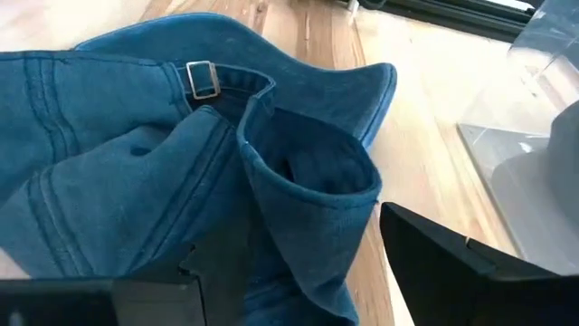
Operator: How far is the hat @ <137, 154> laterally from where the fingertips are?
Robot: 82 millimeters left.
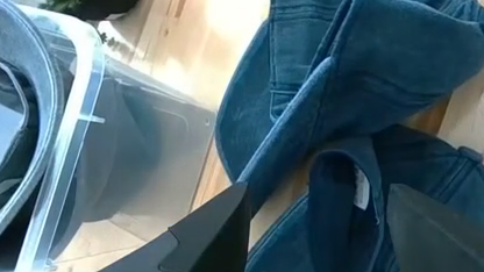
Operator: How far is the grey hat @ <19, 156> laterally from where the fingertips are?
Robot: 201 millimeters left.
